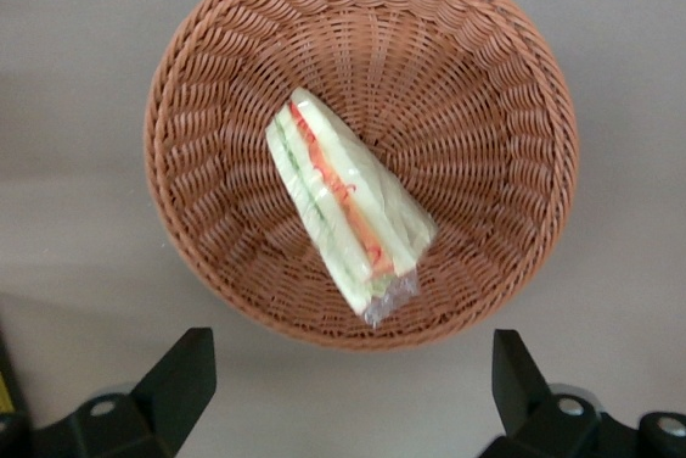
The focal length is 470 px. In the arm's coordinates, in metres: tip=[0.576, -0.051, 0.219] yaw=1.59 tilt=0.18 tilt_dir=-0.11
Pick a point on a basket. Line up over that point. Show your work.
Basket: pixel (219, 44)
Going straight down, the gripper lands at: (374, 203)
Offset right in the image ≈ -0.101 m
Offset up in the image ≈ 0.088 m
Image right, in the arm's axes = (cos(yaw), sin(yaw)) = (cos(1.59), sin(1.59)) = (-0.019, 1.000)
Image up, in the arm's axes = (-sin(yaw), cos(yaw)) = (-1.000, -0.019)
Move = offset right * image right + offset up * image up = -0.101 * (-0.019, 1.000) + 0.088 * (-1.000, -0.019) = (-0.086, -0.103) m
Target = tip + move = (0.576, -0.051) + (-0.086, -0.103) = (0.490, -0.154) m
Distance to move = sqrt((-0.086)^2 + (-0.103)^2) = 0.134 m
Lined up before the move (within 0.02 m)? 0.134 >= 0.02, so no
